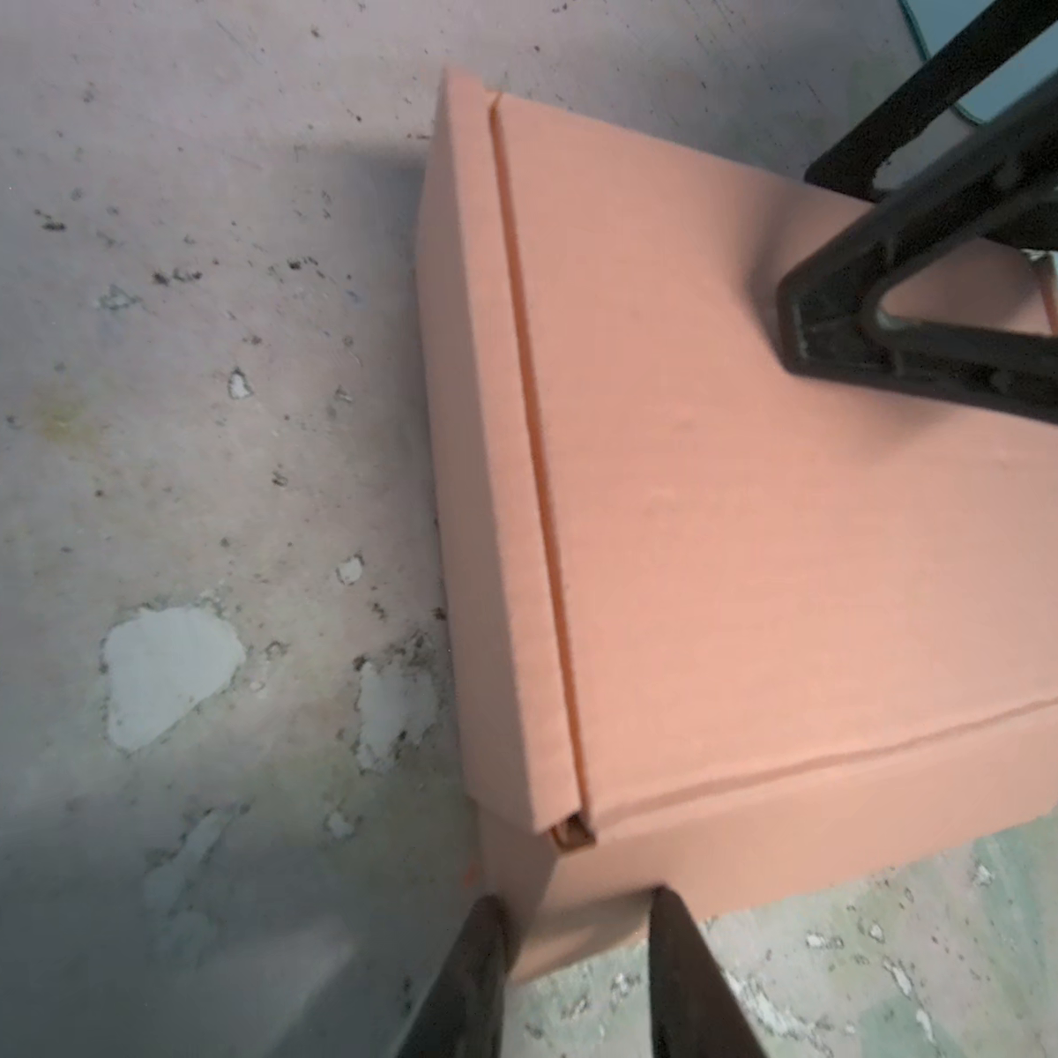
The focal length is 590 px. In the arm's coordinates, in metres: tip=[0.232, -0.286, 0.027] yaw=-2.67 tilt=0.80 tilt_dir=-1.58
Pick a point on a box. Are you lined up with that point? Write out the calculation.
Box: pixel (803, 651)
Spot straight below the gripper: (567, 922)
Offset right in the image ≈ 0.031 m
Offset up in the image ≈ 0.039 m
Image right, in the arm's axes = (cos(yaw), sin(yaw)) = (cos(-2.67), sin(-2.67)) = (-0.891, -0.454)
Image up, in the arm's axes = (-sin(yaw), cos(yaw)) = (0.454, -0.891)
Move = offset right × image right + offset up × image up = 0.031 × (-0.891, -0.454) + 0.039 × (0.454, -0.891) = (-0.010, -0.049) m
Target = tip + move = (0.232, -0.286) + (-0.010, -0.049) = (0.222, -0.335) m
Distance to move = √((-0.010)² + (-0.049)²) = 0.050 m
Lined up (within 0.02 m)? 0.050 ≥ 0.02, so no
